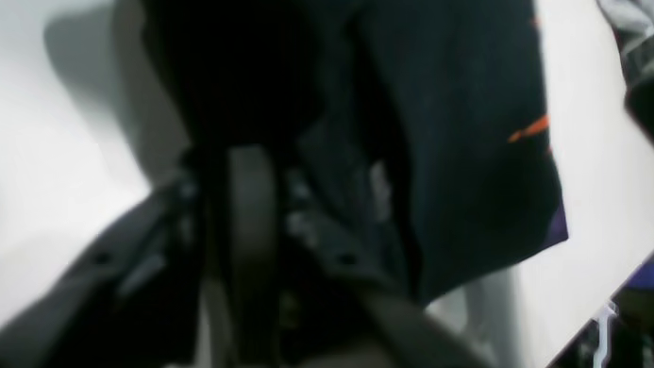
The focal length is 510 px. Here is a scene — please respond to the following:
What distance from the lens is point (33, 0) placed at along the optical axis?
0.439 ft

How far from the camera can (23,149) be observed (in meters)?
0.128

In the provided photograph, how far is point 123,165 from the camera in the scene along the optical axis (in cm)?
15.0

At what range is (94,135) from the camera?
0.472 feet

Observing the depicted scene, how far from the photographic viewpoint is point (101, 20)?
0.148 meters

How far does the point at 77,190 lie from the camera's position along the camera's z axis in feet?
0.455

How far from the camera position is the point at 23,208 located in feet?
0.417

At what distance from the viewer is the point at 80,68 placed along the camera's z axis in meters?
0.142

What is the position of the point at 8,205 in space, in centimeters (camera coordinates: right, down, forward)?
(-8.5, 0.6, 12.4)

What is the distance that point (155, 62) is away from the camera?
0.532ft
